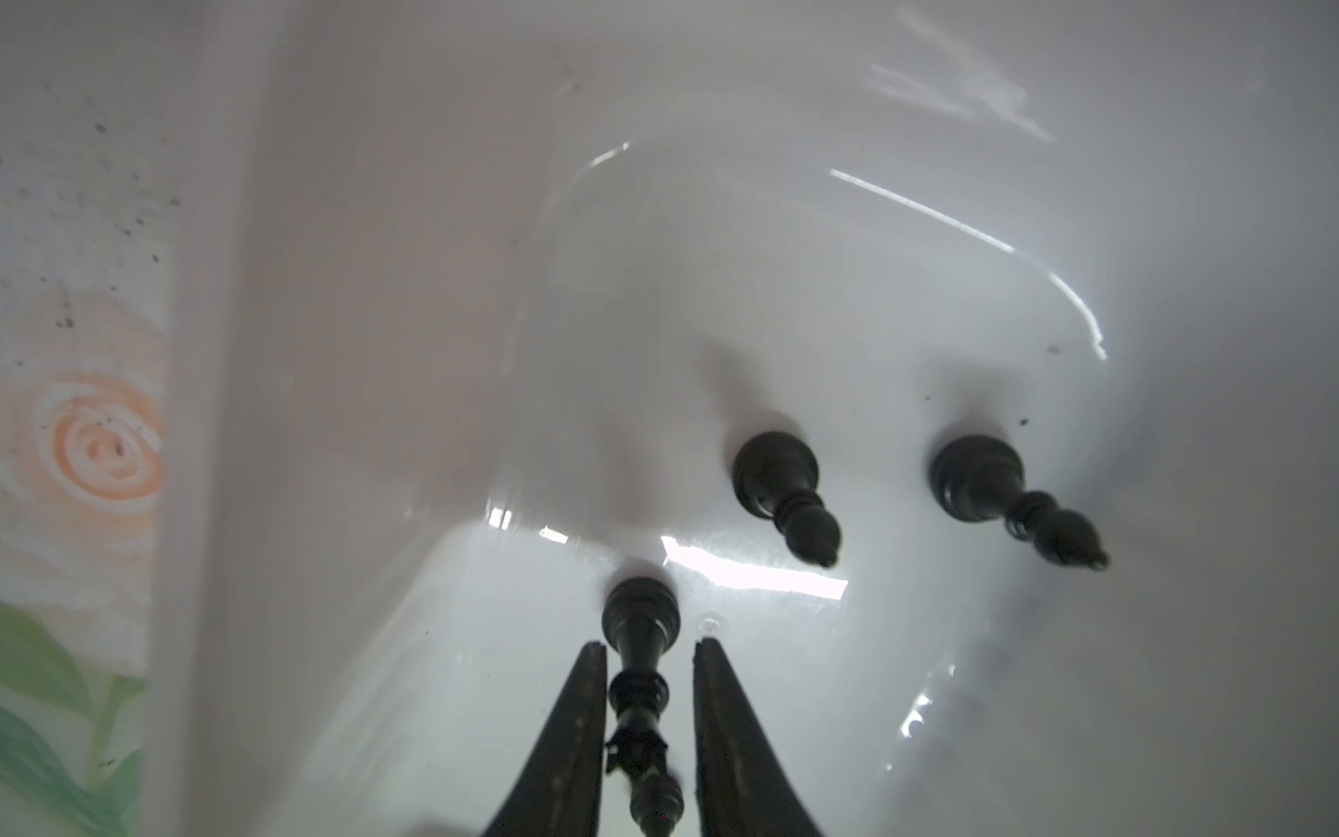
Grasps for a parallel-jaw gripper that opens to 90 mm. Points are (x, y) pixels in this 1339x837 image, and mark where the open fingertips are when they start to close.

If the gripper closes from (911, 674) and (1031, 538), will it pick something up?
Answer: No

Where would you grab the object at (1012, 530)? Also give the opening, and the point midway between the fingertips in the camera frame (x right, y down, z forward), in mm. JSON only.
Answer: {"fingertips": [[978, 587], [994, 388]], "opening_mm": 46, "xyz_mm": [75, 19, 105]}

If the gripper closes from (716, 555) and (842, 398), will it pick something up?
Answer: Yes

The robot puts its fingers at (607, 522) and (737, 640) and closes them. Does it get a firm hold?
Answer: No

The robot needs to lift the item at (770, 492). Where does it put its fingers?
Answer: [[742, 367], [815, 586]]

